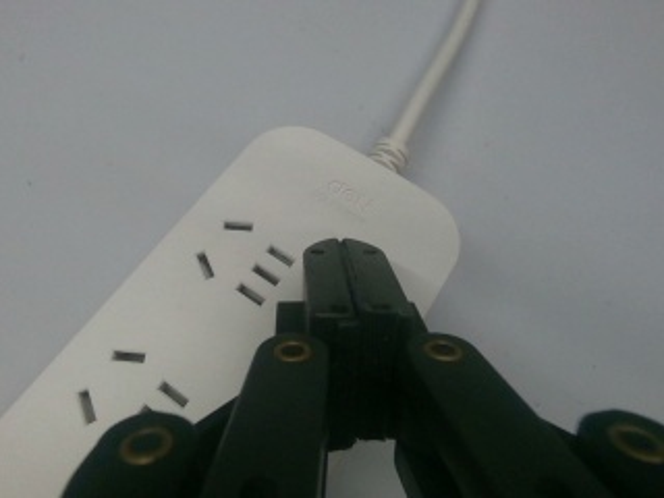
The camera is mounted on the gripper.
1. Work out how far the strip at (x=194, y=312) is from the camera's viewpoint. (in meters) Round it.
0.11 m.
2. Which sits further from the lens, point (x=401, y=322) or point (x=467, y=216)?
Point (x=467, y=216).
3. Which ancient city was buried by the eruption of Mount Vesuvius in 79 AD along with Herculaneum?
Pompeii was buried by that eruption along with Herculaneum.
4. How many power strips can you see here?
Just one.
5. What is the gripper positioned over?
The gripper is over a white power strip.
6. From where the camera stands, is point (x=71, y=424) or point (x=654, y=71) closer?
Point (x=71, y=424).
7. How far apart, point to point, are the strip at (x=194, y=312) and point (x=353, y=378)? (in meters) Round it.
0.05 m.
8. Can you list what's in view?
There is a white power strip with its cable on a plain pale surface, along with the dark gripper.
